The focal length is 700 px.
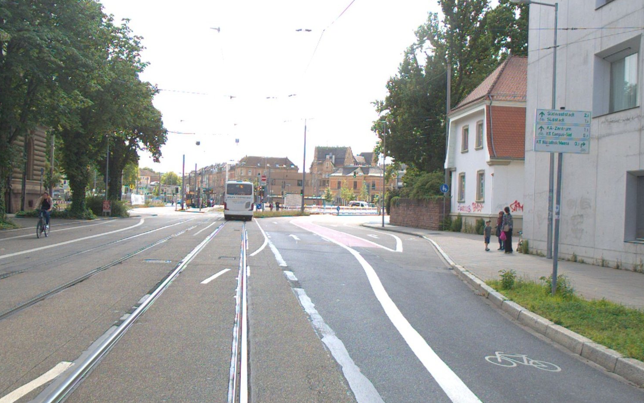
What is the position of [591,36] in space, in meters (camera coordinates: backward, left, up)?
(-22.87, -8.68, 5.05)

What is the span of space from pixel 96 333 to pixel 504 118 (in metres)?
38.1

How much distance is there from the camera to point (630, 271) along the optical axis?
62.8ft

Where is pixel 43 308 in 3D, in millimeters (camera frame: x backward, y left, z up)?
(-9499, 3828, -1402)

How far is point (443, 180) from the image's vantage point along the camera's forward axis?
56.0 metres

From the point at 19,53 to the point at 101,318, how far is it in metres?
25.3

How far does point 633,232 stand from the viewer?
20.5 meters

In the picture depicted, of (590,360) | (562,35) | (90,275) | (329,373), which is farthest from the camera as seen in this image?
(562,35)

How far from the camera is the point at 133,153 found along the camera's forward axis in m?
58.2

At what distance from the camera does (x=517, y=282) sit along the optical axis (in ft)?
49.8

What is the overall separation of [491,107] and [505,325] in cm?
3408

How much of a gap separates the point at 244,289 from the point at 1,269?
5558 millimetres

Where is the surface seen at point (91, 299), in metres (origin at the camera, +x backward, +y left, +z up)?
(-10.44, 3.48, -1.40)

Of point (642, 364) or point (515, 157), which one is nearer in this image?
point (642, 364)

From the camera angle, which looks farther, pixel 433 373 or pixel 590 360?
pixel 590 360

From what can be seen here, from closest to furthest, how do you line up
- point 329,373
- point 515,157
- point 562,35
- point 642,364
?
point 329,373 < point 642,364 < point 562,35 < point 515,157

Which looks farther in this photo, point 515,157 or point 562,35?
point 515,157

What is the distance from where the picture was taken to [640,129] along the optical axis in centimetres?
1989

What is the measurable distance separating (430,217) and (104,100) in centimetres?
2509

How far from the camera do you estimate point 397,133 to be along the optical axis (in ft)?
218

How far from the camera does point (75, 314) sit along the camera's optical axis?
9160 millimetres

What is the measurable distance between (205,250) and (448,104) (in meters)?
35.9

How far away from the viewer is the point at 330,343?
315 inches
